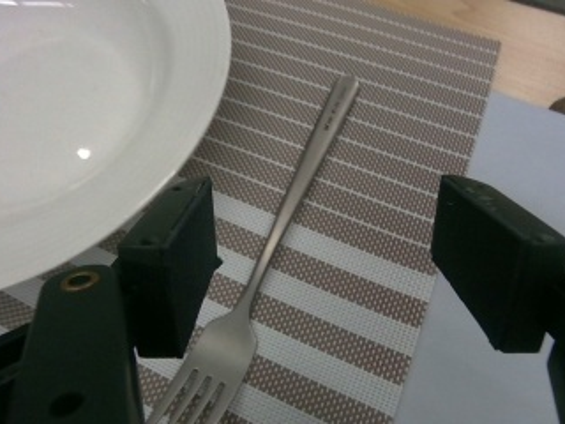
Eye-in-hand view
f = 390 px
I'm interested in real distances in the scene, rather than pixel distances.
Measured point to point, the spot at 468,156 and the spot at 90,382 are 0.182 metres apart.
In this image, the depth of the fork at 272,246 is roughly 0.167 metres.
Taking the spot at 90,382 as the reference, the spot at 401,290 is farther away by 0.107 metres.
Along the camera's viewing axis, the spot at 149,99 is 0.189 metres out.
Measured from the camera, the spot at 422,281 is 0.159 metres away.
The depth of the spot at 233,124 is 0.197 metres.
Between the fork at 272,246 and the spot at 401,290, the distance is 0.057 metres.
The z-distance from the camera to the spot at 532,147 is 0.183 metres.
